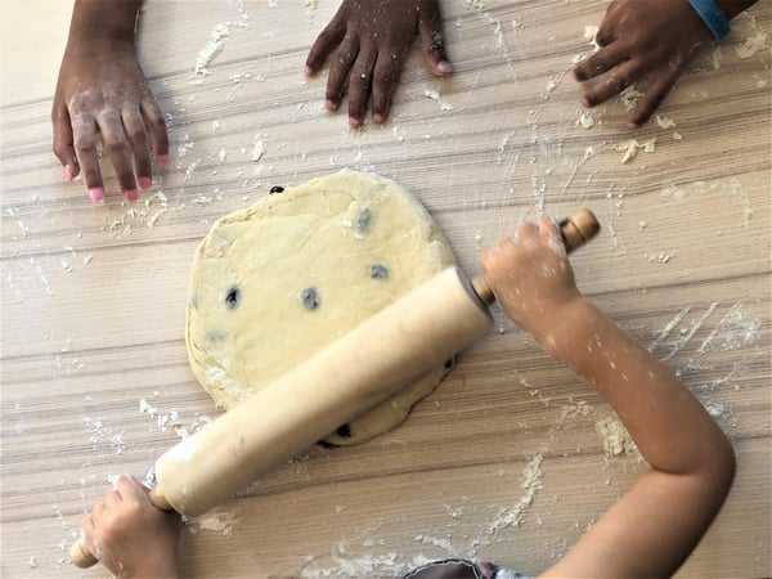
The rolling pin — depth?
76.4 cm
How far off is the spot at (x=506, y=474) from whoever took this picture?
84.6 cm
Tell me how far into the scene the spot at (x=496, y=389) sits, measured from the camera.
85.9 cm
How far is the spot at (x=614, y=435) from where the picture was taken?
83.7 cm
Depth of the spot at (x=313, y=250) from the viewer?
86.8 cm
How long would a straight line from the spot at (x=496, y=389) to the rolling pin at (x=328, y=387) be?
15.4 cm
